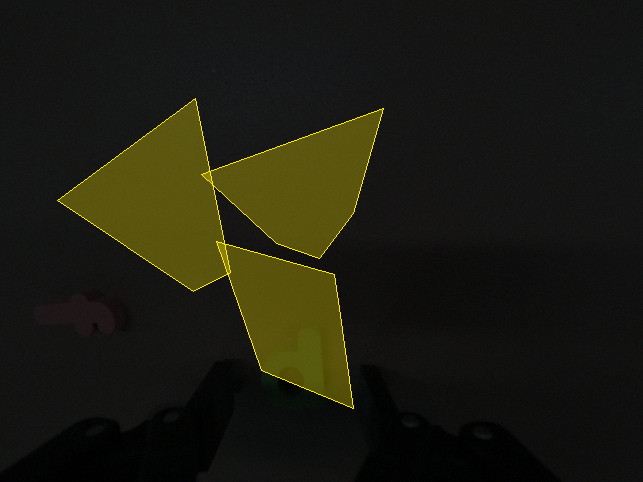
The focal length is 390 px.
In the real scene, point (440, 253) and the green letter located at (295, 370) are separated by 73 mm, point to point.
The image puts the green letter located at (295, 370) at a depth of 155 mm.
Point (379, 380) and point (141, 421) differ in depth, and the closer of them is point (379, 380).
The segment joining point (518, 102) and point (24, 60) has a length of 183 mm.
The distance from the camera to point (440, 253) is 144 mm.
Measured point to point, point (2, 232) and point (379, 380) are 163 mm apart.
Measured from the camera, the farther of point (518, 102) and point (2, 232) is point (2, 232).
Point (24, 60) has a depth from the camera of 147 mm.
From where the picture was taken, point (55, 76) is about 147 mm away.
